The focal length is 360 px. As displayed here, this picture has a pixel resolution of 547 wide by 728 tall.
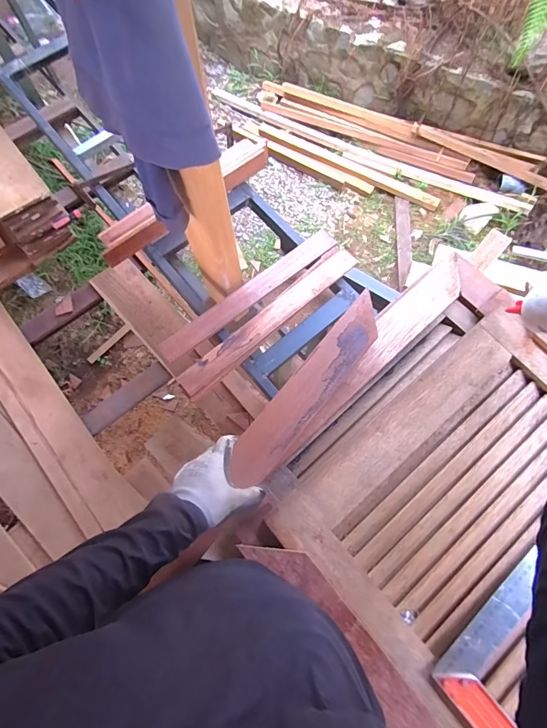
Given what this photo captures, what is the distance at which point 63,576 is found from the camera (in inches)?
14.40

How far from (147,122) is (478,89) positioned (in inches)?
97.83

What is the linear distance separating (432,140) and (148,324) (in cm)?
221.6

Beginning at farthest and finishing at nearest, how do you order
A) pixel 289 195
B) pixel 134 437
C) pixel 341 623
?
pixel 289 195
pixel 134 437
pixel 341 623

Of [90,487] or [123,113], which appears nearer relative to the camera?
[123,113]

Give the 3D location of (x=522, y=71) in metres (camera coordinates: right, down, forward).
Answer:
(1.365, -1.604, 1.994)

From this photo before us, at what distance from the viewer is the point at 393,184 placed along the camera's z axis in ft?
8.03

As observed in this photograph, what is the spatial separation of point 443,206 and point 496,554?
7.996ft

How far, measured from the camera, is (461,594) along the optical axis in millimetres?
474

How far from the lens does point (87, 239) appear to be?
231.8cm

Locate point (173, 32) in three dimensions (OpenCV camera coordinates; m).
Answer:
(-0.112, -0.374, 0.411)

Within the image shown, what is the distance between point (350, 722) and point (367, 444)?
0.33 m

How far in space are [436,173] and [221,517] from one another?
8.677ft

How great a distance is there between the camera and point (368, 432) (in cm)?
52.6

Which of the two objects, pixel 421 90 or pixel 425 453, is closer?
pixel 425 453

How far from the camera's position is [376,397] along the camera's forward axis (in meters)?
0.61

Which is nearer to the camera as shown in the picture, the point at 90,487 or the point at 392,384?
the point at 392,384

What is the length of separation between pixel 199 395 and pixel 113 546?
0.58 m

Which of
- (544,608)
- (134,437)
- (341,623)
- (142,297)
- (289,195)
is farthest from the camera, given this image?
(289,195)

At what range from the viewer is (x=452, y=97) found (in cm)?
222.8

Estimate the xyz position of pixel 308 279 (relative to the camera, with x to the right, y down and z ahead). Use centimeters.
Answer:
(10.2, -24.5, 106.0)

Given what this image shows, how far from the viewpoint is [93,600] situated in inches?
14.35

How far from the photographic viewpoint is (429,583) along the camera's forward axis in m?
0.48
